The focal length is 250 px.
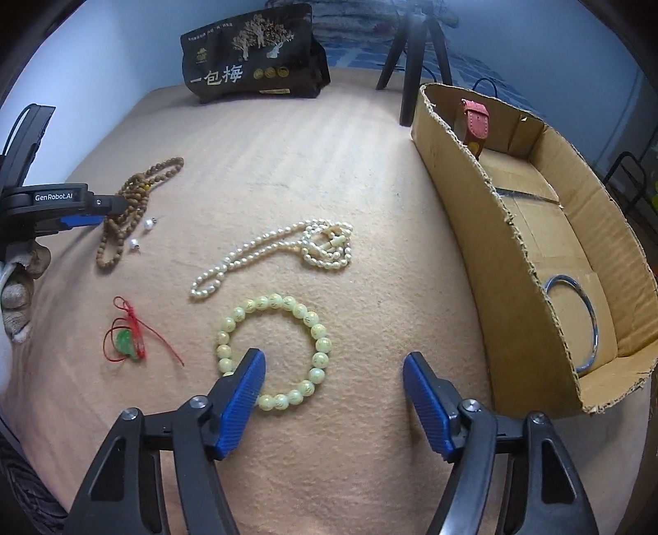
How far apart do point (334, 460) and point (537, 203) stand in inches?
10.44

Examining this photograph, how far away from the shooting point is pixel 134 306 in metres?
0.147

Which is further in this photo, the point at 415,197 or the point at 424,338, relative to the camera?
the point at 415,197

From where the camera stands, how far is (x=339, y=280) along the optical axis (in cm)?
15.0

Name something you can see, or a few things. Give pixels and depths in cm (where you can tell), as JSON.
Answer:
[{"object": "red strap", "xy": [474, 119], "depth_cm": 14.2}, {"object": "black printed bag", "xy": [255, 57]}, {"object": "wooden necklace", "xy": [131, 205]}, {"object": "ring-light tripod", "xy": [411, 61]}, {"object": "metal bangle", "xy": [575, 321]}, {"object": "pearl necklace", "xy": [307, 252]}]

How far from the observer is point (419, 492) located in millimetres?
94

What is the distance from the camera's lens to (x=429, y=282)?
0.482 feet

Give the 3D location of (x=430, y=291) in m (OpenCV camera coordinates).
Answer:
(0.060, 0.004, 0.144)

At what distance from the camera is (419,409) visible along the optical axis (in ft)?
0.307

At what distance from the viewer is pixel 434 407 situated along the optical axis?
3.04 inches

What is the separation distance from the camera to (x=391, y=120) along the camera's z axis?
238mm

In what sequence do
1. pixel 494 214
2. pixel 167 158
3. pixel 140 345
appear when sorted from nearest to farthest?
pixel 494 214, pixel 140 345, pixel 167 158

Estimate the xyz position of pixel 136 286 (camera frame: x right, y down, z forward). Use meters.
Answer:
(-0.151, 0.001, 0.154)

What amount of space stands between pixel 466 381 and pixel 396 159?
185mm

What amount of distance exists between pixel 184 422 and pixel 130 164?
35.9 centimetres

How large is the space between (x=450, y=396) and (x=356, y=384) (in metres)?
0.055

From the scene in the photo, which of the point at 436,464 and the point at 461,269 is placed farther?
the point at 461,269

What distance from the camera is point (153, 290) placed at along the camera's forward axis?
15.2 cm
